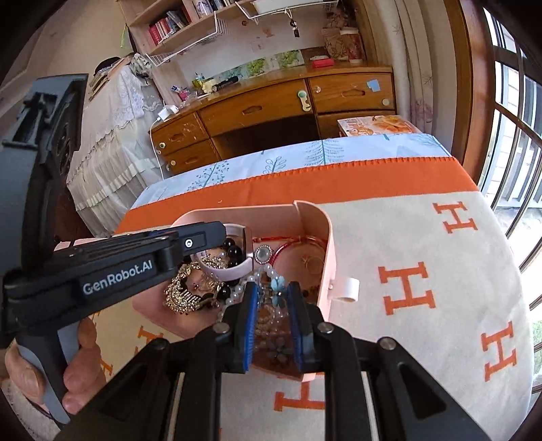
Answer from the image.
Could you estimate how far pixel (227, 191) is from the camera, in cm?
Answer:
30.7 centimetres
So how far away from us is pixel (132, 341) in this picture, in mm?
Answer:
186 millimetres
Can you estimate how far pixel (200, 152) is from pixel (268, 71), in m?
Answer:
0.689 metres
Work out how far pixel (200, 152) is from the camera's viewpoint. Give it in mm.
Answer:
957 millimetres
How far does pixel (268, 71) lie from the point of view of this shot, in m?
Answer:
1.002 metres
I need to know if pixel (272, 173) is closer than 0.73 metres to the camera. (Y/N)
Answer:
Y
